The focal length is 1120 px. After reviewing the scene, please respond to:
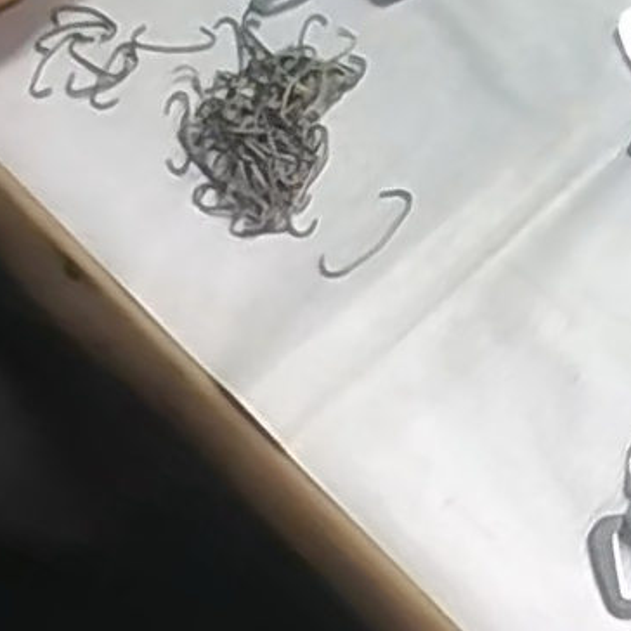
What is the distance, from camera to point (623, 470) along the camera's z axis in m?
0.400

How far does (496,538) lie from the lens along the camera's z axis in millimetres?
396

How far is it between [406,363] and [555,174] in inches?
4.00

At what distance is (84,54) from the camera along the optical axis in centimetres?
49.5

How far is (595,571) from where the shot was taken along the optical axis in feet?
1.267

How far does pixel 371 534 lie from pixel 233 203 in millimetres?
146

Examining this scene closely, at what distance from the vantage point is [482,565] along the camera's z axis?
39.3 centimetres

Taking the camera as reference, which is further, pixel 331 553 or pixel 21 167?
pixel 21 167

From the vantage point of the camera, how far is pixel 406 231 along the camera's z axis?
0.445 metres

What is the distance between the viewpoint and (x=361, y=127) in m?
0.468

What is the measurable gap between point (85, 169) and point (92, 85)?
0.136 ft

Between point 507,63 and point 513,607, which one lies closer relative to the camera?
point 513,607

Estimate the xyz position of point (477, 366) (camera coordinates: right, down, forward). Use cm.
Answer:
(6.1, 1.9, 42.2)

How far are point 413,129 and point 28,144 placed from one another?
0.537 feet

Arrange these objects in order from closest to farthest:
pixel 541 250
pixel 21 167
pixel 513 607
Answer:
pixel 513 607 < pixel 541 250 < pixel 21 167

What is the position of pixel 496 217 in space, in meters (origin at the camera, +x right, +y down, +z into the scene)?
(0.072, -0.039, 0.443)

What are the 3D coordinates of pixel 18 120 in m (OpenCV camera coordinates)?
(-0.127, -0.084, 0.489)

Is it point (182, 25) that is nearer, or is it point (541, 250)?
point (541, 250)

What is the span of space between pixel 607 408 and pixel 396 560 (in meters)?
0.095

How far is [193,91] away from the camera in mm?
483

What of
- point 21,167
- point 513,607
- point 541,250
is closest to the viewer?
point 513,607

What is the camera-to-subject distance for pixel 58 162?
0.479m

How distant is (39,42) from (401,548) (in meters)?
0.274
